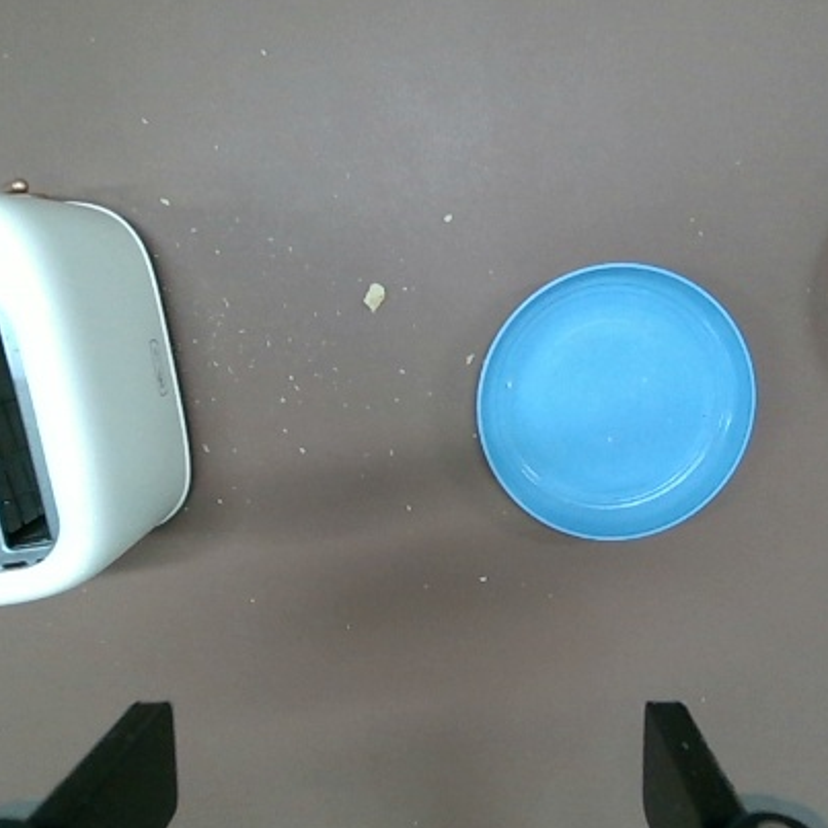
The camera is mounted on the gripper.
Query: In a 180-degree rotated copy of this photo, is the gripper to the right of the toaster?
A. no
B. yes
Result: A.
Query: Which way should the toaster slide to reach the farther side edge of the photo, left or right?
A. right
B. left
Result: A.
